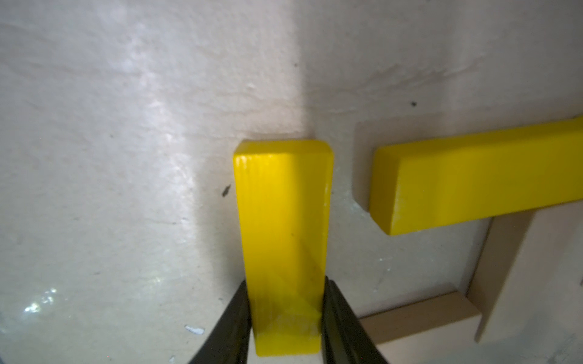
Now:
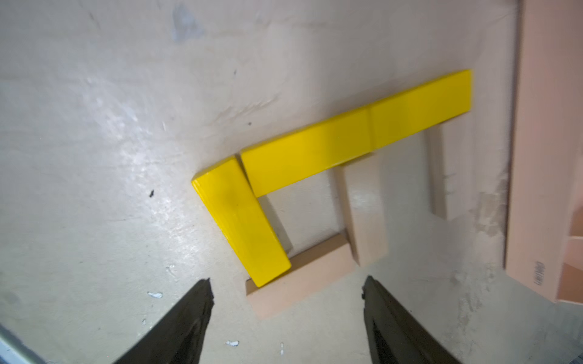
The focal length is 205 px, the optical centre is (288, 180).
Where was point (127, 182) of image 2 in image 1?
[192, 164]
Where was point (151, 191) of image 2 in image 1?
[225, 187]
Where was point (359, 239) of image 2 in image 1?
[498, 310]
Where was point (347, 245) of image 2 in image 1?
[479, 316]
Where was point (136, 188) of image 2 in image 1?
[203, 178]
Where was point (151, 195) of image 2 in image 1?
[225, 193]
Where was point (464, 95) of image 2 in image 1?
out of view
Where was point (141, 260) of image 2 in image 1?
[187, 284]
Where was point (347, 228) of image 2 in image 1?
[478, 289]
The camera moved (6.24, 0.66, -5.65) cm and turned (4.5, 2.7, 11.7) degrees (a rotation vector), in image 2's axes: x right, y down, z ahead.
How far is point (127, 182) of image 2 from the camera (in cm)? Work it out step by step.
Same point in image 1: (192, 164)
Lens distortion: small
Corrected for the turn = (192, 164) rotated by (-4.5, -2.7, -11.7) degrees = (180, 201)
Shift in x = 180 - 127 = 53 px
Pixels from centre = 180 - 288 = -108 px
Depth = (focal length · move right - pixels from centre · move ahead) / shift = (205 · 6.24 - (-108) · (-5.65)) / 53 = (1279.2 - 610.2) / 53 = 669 / 53 = 12.6 cm
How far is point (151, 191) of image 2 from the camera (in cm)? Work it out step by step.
Same point in image 1: (225, 187)
Lens distortion: small
Corrected for the turn = (225, 187) rotated by (-4.5, -2.7, -11.7) degrees = (218, 217)
Shift in x = 218 - 151 = 67 px
Pixels from centre = 218 - 288 = -70 px
Depth = (focal length · move right - pixels from centre · move ahead) / shift = (205 · 6.24 - (-70) · (-5.65)) / 67 = (1279.2 - 395.5) / 67 = 883.7 / 67 = 13.2 cm
